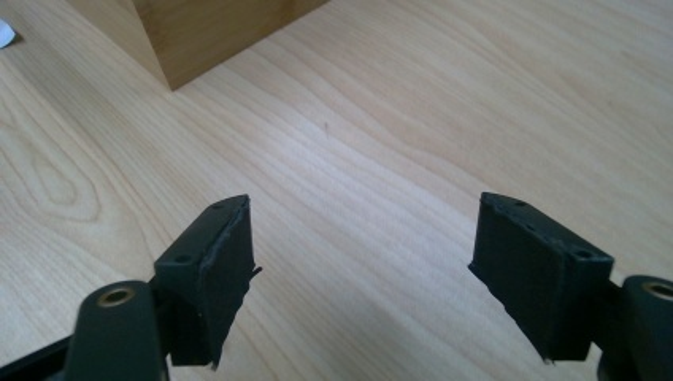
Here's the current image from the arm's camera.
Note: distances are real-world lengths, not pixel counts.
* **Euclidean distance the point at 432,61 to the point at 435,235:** 11.3 cm
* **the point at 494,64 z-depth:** 21.0 cm
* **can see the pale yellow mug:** no
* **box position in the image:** 199,35
